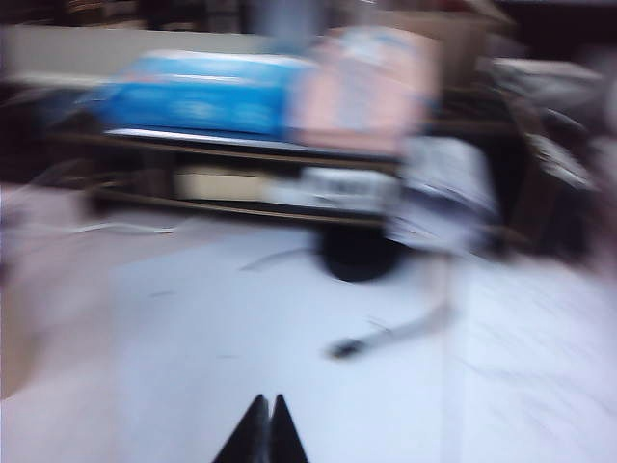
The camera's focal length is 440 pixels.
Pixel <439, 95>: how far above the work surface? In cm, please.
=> 11.1 centimeters
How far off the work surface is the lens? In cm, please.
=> 28.8 centimeters
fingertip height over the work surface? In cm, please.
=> 20.3 centimeters
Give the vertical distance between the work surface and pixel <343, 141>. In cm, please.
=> 13.0 centimeters
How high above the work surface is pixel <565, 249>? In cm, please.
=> 1.6 centimeters
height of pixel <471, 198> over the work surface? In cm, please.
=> 9.5 centimeters
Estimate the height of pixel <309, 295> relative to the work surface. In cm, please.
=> 0.0 centimeters
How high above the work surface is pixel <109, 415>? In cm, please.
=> 0.0 centimeters
